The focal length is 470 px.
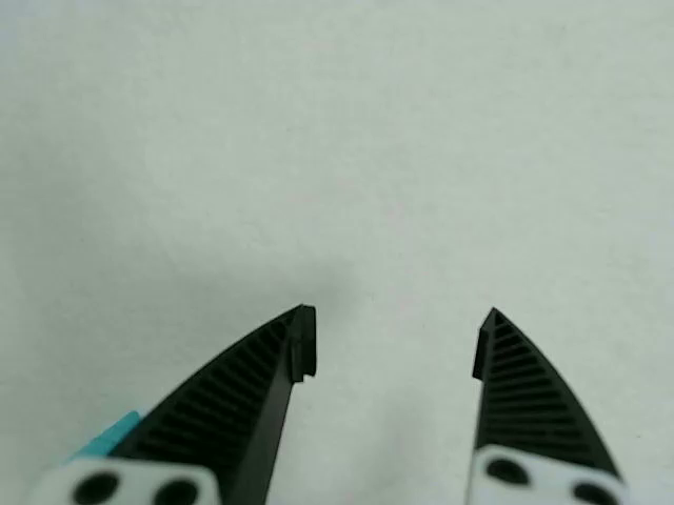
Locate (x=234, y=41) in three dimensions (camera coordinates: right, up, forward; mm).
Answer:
(-39, 81, 183)

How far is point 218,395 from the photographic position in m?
0.096

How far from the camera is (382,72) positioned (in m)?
0.176

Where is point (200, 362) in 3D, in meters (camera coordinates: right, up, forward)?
(-0.056, -0.046, 0.197)

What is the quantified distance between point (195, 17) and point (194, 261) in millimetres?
95

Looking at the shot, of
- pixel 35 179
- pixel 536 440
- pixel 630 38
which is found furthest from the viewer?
pixel 35 179

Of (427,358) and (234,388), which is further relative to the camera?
(427,358)

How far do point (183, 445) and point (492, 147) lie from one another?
141 mm

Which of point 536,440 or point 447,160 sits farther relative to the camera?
point 447,160

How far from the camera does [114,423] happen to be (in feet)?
0.672

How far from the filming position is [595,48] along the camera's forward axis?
0.164 meters

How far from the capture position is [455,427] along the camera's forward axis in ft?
0.600

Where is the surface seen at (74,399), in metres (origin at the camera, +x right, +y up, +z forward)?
(-0.114, -0.064, 0.207)

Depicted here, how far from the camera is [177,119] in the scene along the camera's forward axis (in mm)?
190

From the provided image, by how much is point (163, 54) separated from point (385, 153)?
0.315 feet

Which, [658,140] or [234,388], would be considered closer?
[234,388]

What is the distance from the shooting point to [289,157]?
184 mm

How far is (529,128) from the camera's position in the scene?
17.0 centimetres

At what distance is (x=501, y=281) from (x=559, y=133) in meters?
0.056

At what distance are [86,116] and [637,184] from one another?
0.693 feet

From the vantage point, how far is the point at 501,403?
0.093 m

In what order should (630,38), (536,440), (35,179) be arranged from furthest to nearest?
(35,179) > (630,38) > (536,440)

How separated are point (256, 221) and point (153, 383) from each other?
0.082 meters
